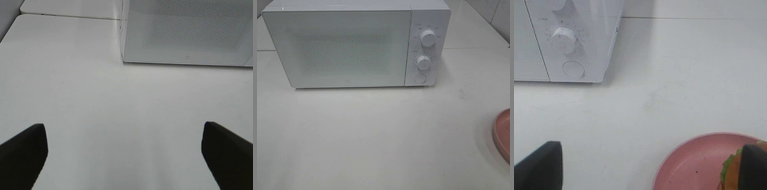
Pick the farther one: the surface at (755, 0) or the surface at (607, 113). the surface at (755, 0)
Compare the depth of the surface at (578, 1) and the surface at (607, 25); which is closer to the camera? the surface at (578, 1)
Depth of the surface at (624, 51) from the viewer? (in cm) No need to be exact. 63 cm
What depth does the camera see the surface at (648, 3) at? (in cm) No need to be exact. 76 cm
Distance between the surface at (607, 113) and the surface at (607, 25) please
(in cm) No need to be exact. 16 cm
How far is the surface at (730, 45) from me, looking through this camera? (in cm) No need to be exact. 63 cm
